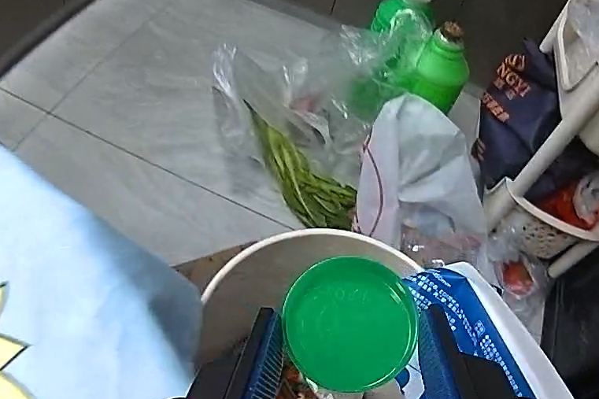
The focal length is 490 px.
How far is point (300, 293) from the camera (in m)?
0.131
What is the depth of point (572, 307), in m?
0.916
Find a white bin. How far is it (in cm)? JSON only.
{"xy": [240, 277], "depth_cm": 34.0}
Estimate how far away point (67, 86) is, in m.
0.949
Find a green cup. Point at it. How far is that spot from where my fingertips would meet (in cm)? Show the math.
Where the fingertips would meet: pixel (352, 334), depth ≈ 13.1 cm
Green cup: pixel (349, 323), depth ≈ 12.7 cm
Forward = object depth - fingertip depth = 12.7 - 13.1 = -0.4 cm
Right of the fingertips ≈ -0.1 cm
Down from the fingertips ≈ -0.4 cm
Straight-line distance = sqrt(forward^2 + right^2 + down^2) = sqrt((-0.4)^2 + (-0.1)^2 + (-0.4)^2) = 0.6 cm
